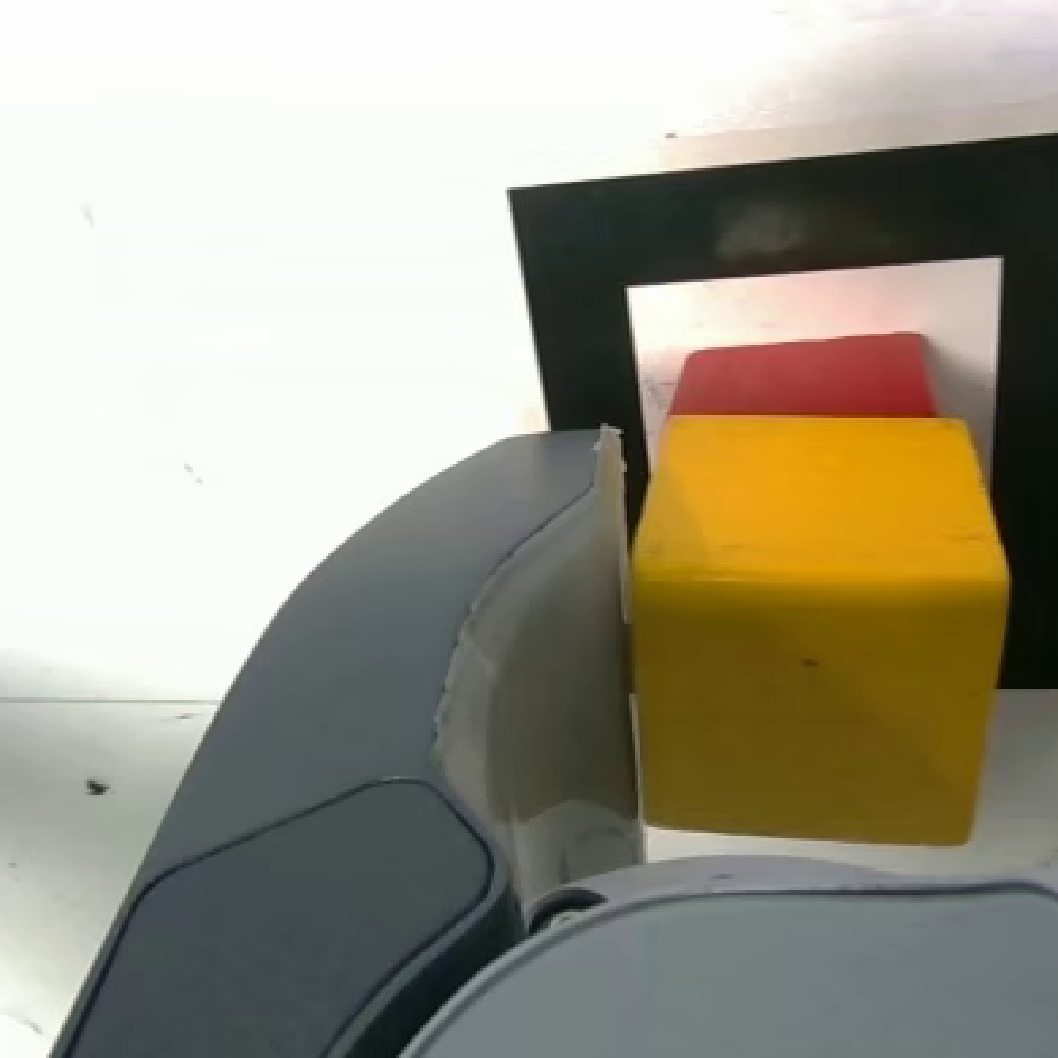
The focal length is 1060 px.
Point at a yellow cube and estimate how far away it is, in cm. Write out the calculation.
Position in the image: (861, 714)
Opposite edges: (632, 626), (1001, 632)
Size in the image = sqrt((1001 - 632)^2 + (632 - 626)^2) = 369 px
Actual size: about 4.0 cm
Distance from the camera = focal length * actual size / size in the image = 1060 * 4.0 / 369 = 11.5 cm
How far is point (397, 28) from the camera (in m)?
0.166
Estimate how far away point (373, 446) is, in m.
0.207
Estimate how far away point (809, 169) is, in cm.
16.7
